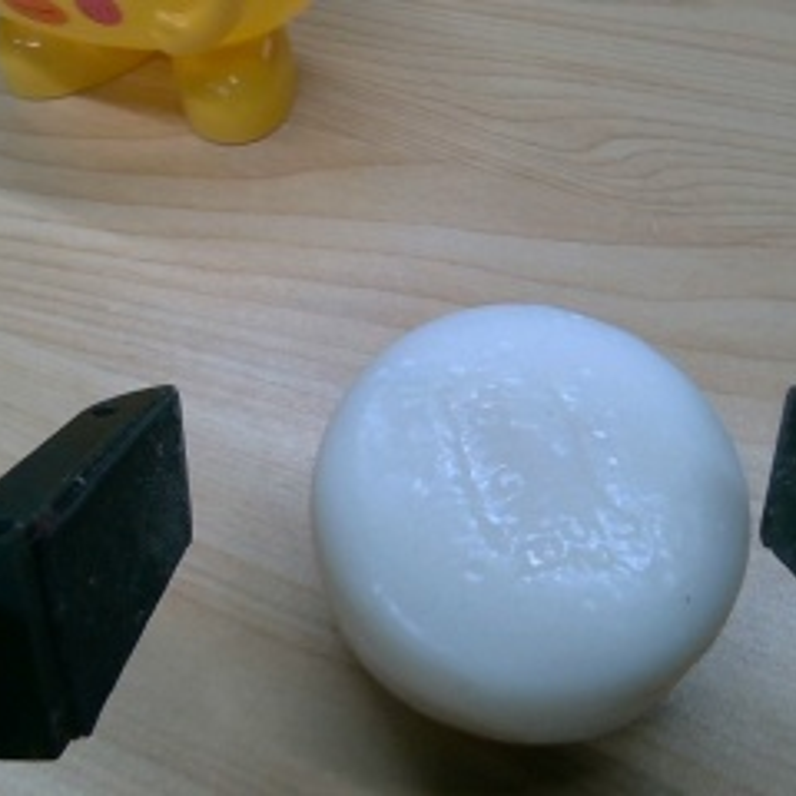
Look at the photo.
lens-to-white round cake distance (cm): 10
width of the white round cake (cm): 6
